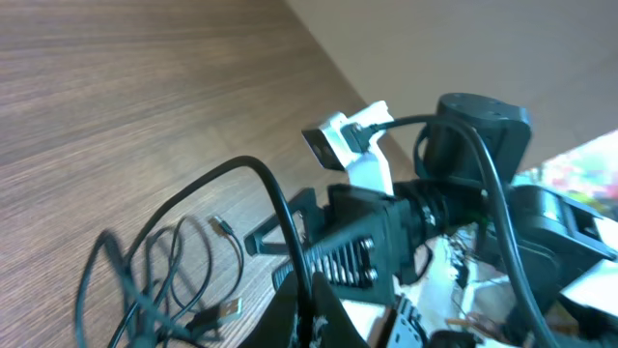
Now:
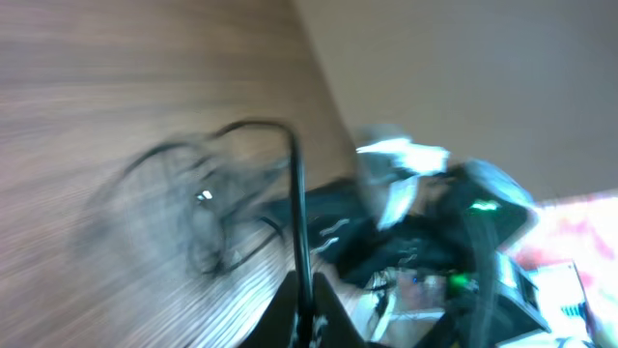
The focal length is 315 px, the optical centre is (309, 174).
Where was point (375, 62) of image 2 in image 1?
[378, 27]
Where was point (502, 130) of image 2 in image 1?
[545, 55]
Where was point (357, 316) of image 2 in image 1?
[426, 301]
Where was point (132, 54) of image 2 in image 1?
[120, 98]
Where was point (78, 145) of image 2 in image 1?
[85, 201]
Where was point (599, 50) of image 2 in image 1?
out of view
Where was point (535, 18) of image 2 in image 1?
out of view
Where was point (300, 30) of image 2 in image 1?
[293, 20]
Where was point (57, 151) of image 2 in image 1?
[66, 212]
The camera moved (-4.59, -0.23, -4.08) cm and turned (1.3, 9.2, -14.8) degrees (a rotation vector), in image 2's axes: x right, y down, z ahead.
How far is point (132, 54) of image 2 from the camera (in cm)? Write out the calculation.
In image 1: (120, 98)
Lens distortion: small
Corrected for the turn = (120, 98) rotated by (-1.3, -9.2, 14.8) degrees = (75, 40)
Shift in x = 75 - 132 = -57 px
Pixels from centre = 75 - 309 = -234 px
Depth = (focal length * move right - pixels from centre * move ahead) / shift = (315 * (-4.59) - (-234) * (-4.08)) / (-57) = (-1445.85 - 954.72) / (-57) = -2400.57 / (-57) = 42.1 cm
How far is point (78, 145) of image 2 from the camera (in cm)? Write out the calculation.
In image 1: (85, 201)
Lens distortion: small
Corrected for the turn = (85, 201) rotated by (-1.3, -9.2, 14.8) degrees = (-2, 139)
Shift in x = -2 - 78 = -80 px
Pixels from centre = -2 - 309 = -311 px
Depth = (focal length * move right - pixels from centre * move ahead) / shift = (315 * (-4.59) - (-311) * (-4.08)) / (-80) = (-1445.85 - 1268.88) / (-80) = -2714.73 / (-80) = 33.9 cm
